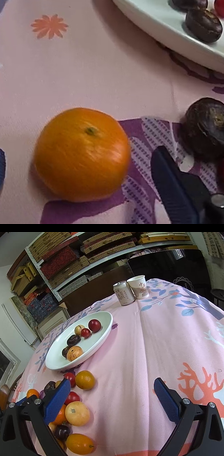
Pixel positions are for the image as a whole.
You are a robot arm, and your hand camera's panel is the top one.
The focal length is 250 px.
the lone round orange located at (83, 154) aperture needed: 4.4 centimetres
